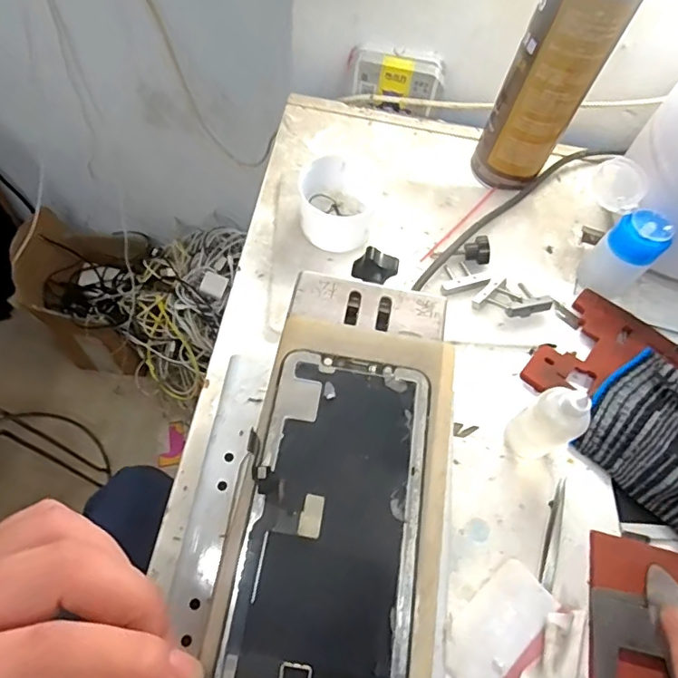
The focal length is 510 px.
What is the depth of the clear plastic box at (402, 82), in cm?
51.3
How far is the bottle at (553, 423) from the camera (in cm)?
34.8
